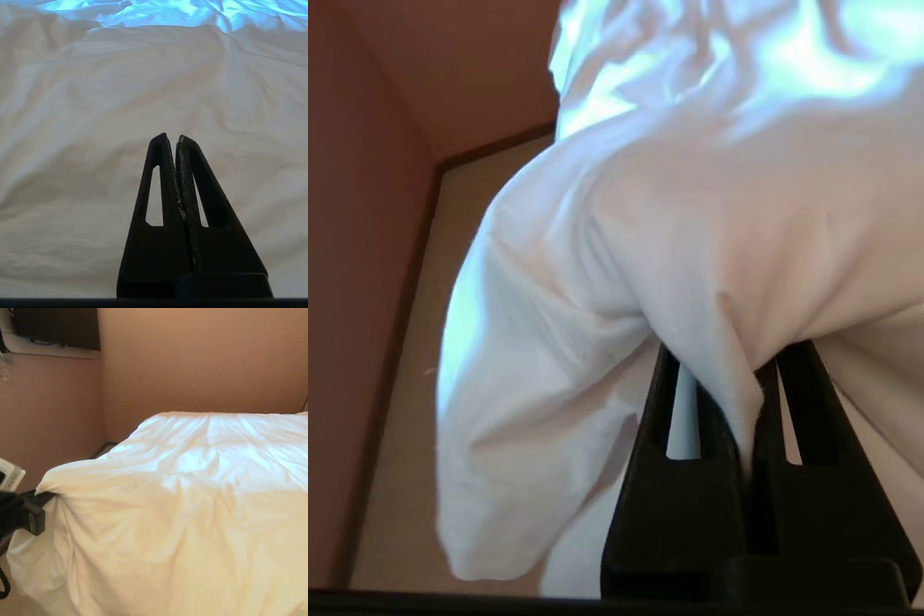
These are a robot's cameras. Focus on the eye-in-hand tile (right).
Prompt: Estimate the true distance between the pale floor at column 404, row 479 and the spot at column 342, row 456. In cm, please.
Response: ~12.4 cm

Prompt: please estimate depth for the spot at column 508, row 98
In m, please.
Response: Somewhere near 2.155 m.

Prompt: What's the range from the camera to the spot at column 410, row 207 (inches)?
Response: 75.9 in, roughly.

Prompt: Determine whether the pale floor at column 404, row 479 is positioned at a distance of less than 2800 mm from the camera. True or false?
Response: True

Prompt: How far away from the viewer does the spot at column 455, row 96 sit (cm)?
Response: Somewhere near 213.3 cm.

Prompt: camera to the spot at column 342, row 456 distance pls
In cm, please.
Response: Roughly 115.2 cm.

